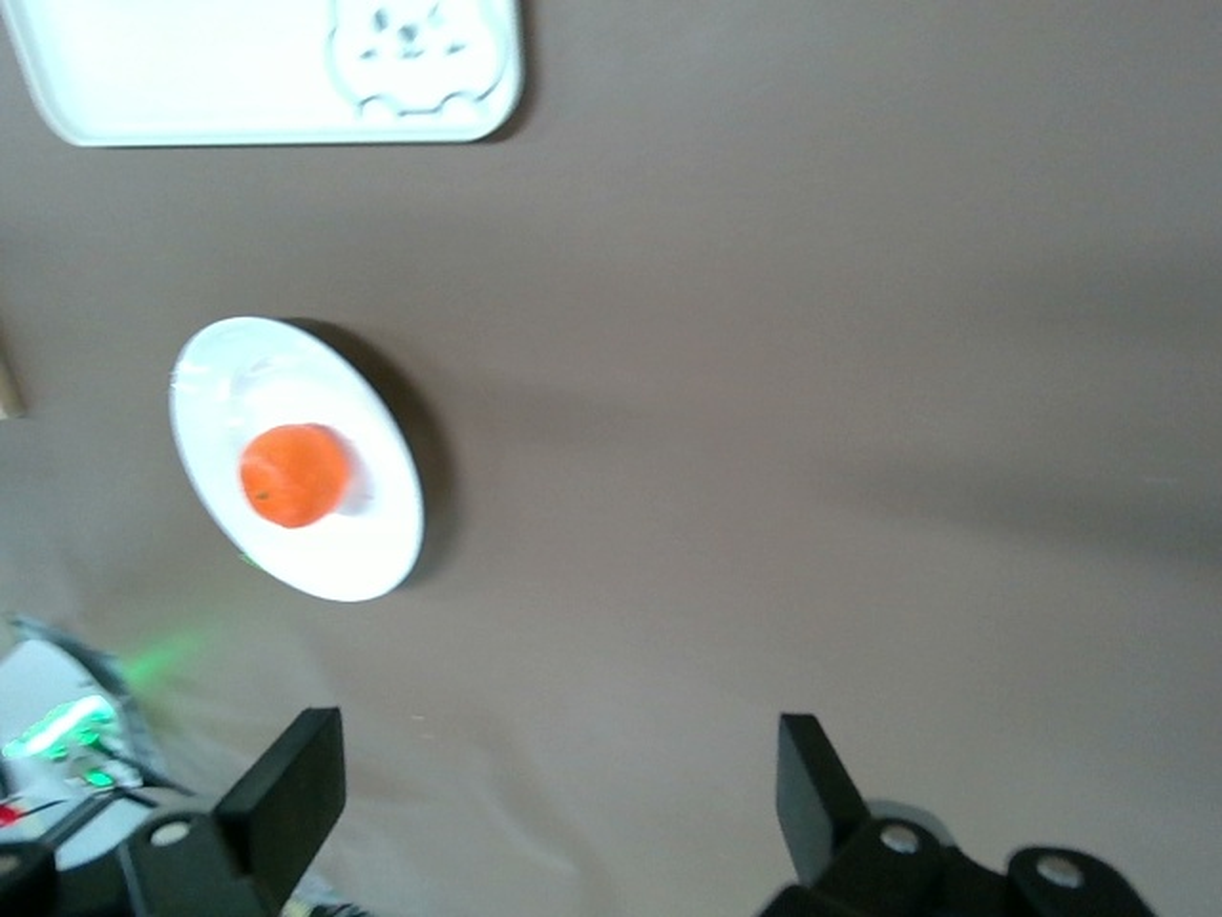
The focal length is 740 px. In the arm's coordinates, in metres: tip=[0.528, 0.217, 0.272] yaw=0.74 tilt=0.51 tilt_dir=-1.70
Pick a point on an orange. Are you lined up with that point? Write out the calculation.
Orange: at (293, 474)
Spot straight below the gripper: (788, 377)
Gap right in the picture: about -0.319 m
Gap up in the picture: about -0.096 m
Picture right, in the arm's axes = (cos(yaw), sin(yaw)) = (cos(0.74), sin(0.74)) = (0.738, 0.674)
Picture up, in the arm's axes = (-sin(yaw), cos(yaw)) = (-0.674, 0.738)
Move = gap right * picture right + gap up * picture up = -0.319 * (0.738, 0.674) + (-0.096) * (-0.674, 0.738) = (-0.171, -0.286) m
Goal = tip + move = (0.528, 0.217) + (-0.171, -0.286) = (0.357, -0.069) m
Distance to move = sqrt((-0.171)^2 + (-0.286)^2) = 0.333 m
Lined up (within 0.02 m)? 0.333 >= 0.02, so no
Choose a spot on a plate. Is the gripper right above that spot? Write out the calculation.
Plate: at (365, 554)
Spot straight below the gripper: (788, 377)
Gap right in the picture: about -0.298 m
Gap up in the picture: about -0.174 m
Picture right, in the arm's axes = (cos(yaw), sin(yaw)) = (cos(0.74), sin(0.74)) = (0.738, 0.674)
Picture up, in the arm's axes = (-sin(yaw), cos(yaw)) = (-0.674, 0.738)
Move = gap right * picture right + gap up * picture up = -0.298 * (0.738, 0.674) + (-0.174) * (-0.674, 0.738) = (-0.103, -0.329) m
Goal = tip + move = (0.528, 0.217) + (-0.103, -0.329) = (0.425, -0.112) m
Distance to move = sqrt((-0.103)^2 + (-0.329)^2) = 0.345 m
Lined up (within 0.02 m)? 0.345 >= 0.02, so no
